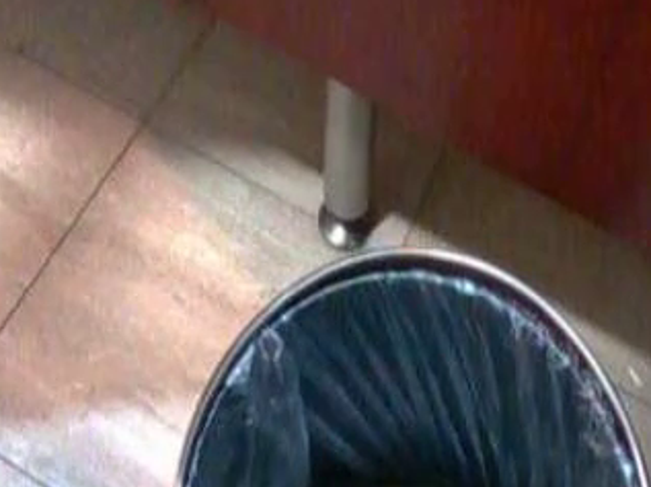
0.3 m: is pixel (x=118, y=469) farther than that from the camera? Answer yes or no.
yes
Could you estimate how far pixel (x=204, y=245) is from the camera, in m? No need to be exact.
approx. 0.76 m
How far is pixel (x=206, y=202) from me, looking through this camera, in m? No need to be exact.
approx. 0.79 m
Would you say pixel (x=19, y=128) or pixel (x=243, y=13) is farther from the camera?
pixel (x=19, y=128)
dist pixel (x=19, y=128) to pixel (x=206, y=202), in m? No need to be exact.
approx. 0.23 m
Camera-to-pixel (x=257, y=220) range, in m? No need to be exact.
approx. 0.78 m
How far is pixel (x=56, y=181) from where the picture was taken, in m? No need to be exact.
approx. 0.79 m
